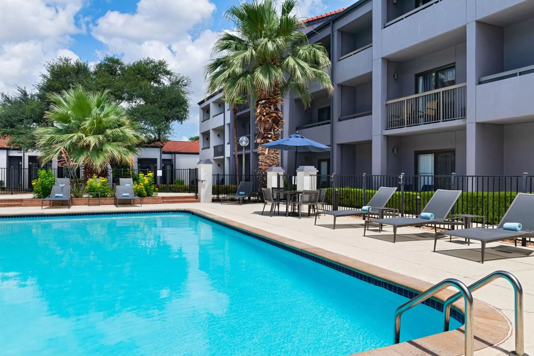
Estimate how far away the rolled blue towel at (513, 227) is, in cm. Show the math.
Edges: (502, 225), (522, 227)
Physical size: about 30.0 cm
Apparent size = sqrt((522 - 502)^2 + (227 - 225)^2) = 20 px
Focal length: about 380 px
Depth = focal length * physical size / apparent size = 380 * 30.0 / 20 = 570.0 cm
